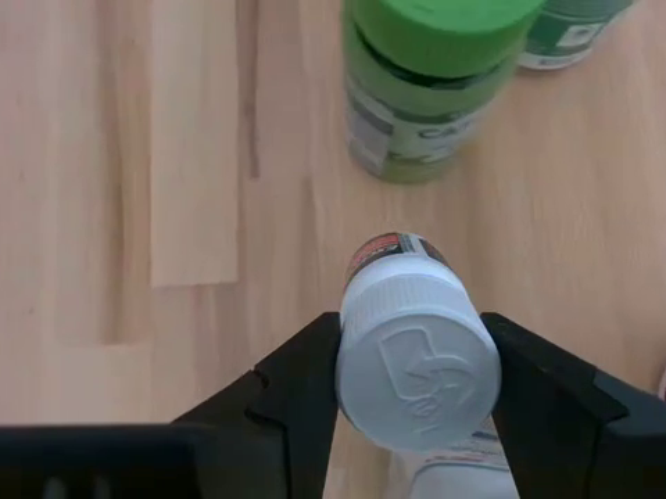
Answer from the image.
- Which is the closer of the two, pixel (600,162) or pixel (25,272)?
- pixel (600,162)
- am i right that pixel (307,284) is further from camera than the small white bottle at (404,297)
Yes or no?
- yes
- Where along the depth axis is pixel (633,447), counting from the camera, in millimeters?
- 50 mm
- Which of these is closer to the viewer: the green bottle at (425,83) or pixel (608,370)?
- the green bottle at (425,83)
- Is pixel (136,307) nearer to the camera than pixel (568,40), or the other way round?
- pixel (568,40)
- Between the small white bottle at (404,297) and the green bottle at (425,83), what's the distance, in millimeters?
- 53 mm
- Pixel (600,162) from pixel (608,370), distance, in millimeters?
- 84 mm
